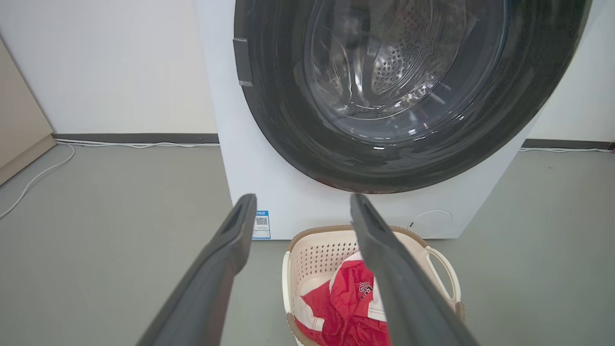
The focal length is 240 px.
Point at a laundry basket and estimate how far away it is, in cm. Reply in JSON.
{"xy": [321, 246], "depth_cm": 51.1}
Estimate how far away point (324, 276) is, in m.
0.52
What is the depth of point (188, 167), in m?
0.91
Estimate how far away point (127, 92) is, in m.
0.90
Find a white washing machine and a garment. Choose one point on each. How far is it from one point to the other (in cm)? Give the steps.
White washing machine: pixel (381, 95), depth ≈ 43.7 cm
Garment: pixel (340, 318), depth ≈ 43.3 cm
Offset in the image plane ≈ 42.2 cm
Depth offset = 43.7 − 43.3 = 0.4 cm
Total distance = √(offset in the image plane² + depth offset²) = √(42.2² + 0.4²) = 42.2 cm
